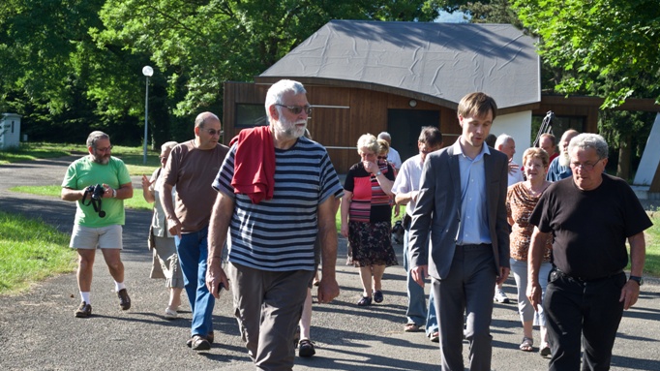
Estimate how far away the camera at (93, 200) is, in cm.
1085.0
